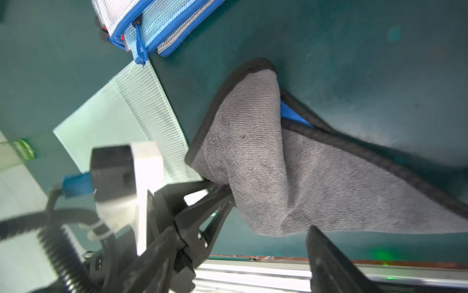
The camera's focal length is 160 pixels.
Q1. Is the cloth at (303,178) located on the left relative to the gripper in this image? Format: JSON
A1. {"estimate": false}

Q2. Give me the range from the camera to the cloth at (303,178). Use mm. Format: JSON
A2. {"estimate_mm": 182}

